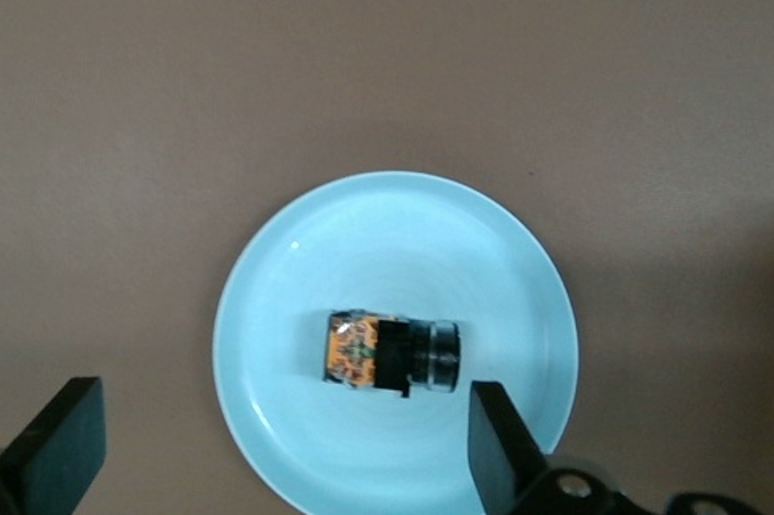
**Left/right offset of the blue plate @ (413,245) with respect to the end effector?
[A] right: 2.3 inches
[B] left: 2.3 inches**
A

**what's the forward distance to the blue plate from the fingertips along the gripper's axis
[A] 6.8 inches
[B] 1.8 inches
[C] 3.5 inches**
A

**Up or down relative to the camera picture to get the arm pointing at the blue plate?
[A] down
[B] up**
B

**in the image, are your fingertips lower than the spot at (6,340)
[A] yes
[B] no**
A

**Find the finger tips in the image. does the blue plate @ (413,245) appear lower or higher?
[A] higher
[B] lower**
A

